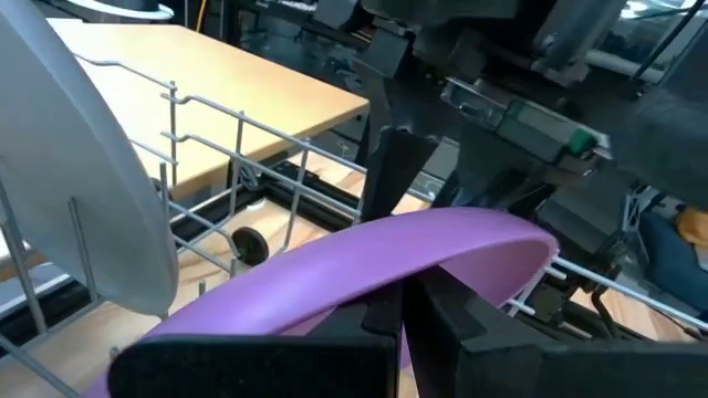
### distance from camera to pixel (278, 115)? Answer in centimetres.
75.5

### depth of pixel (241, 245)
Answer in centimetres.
37.6

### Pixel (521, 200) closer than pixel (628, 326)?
Yes.

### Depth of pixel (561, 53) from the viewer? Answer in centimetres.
11.9

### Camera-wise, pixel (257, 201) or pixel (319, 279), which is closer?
pixel (319, 279)

